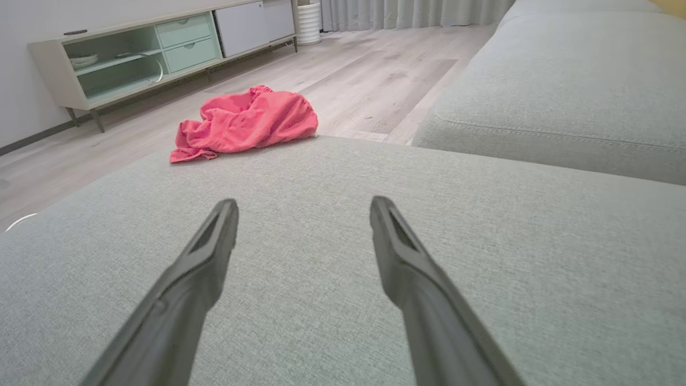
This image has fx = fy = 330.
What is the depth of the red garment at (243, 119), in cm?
48.4
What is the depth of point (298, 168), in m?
0.382
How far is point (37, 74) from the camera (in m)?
1.805
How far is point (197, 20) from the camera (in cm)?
215.8
